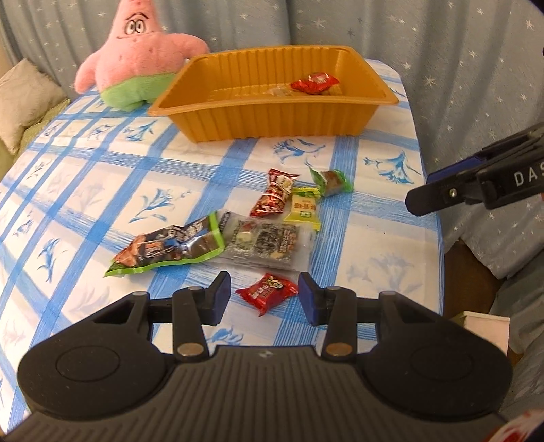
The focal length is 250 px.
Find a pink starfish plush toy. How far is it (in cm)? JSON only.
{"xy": [138, 60], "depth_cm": 30.9}
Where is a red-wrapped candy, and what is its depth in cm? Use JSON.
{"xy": [278, 190], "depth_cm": 23.0}
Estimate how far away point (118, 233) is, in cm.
23.7
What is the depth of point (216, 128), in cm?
27.8
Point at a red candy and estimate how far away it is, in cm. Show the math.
Location: (267, 293)
Edge pixels: (248, 303), (287, 279)
Apparent size = sqrt((287 - 248)^2 + (303 - 279)^2) = 46 px
True size ≈ 3.4 cm
Distance from the camera = focal length * true size / apparent size = 250 * 3.4 / 46 = 18.5 cm
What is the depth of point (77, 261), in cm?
21.8
